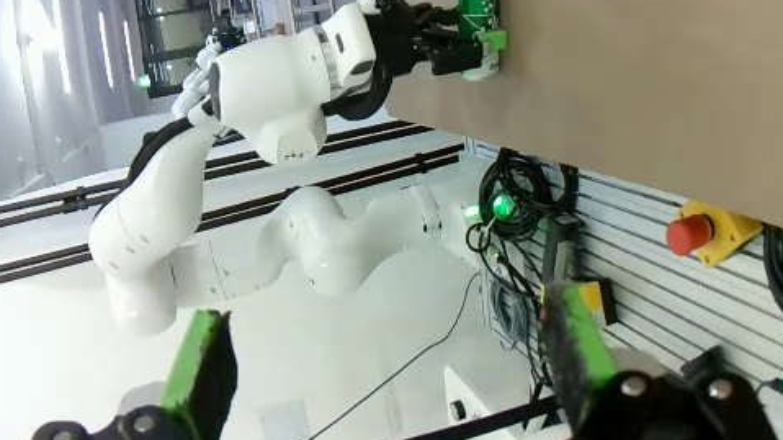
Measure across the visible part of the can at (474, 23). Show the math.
Actual size ≈ 5.1 cm
Endpoints: (458, 23), (499, 23)
Size in pixels = 499 - 458 = 41 px
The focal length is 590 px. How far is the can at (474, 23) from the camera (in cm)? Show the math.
Distance = focal length × actual size / size in pixels = 590 × 5.1 / 41 = 73.4 cm
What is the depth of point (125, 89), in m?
5.87
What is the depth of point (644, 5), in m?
0.48
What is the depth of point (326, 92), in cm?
64.3
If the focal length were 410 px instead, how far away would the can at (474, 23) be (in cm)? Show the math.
Distance = focal length × actual size / size in pixels = 410 × 5.1 / 41 = 51.0 cm
